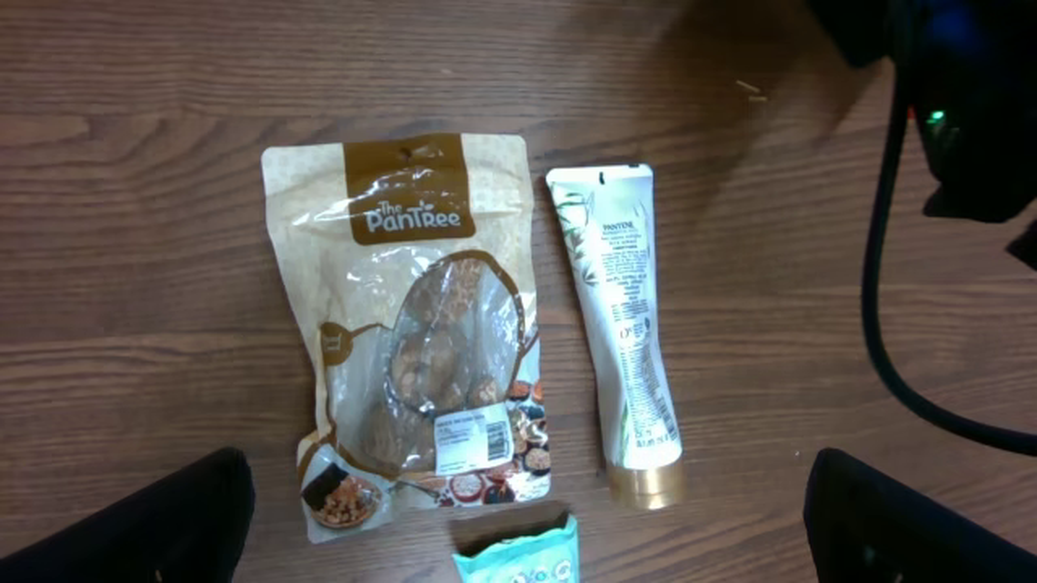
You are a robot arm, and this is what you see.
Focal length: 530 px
Taking its longest dimension, the package at (401, 216) measures about 217 millimeters.
